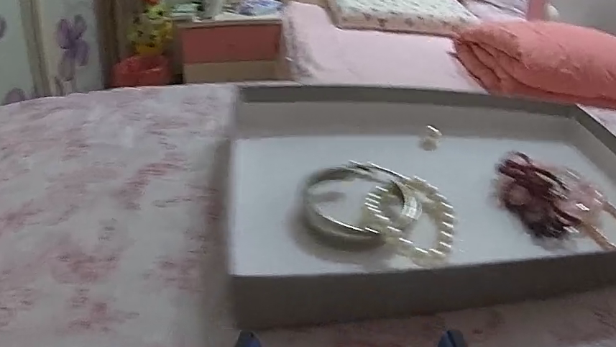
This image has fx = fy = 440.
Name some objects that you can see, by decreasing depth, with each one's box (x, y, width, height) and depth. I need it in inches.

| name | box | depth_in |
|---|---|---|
| pink nightstand | [178, 13, 104, 71] | 70.5 |
| dark red hair tie | [497, 153, 83, 85] | 11.3 |
| white pearl bracelet | [364, 177, 91, 88] | 10.7 |
| silver ring | [300, 163, 122, 83] | 9.6 |

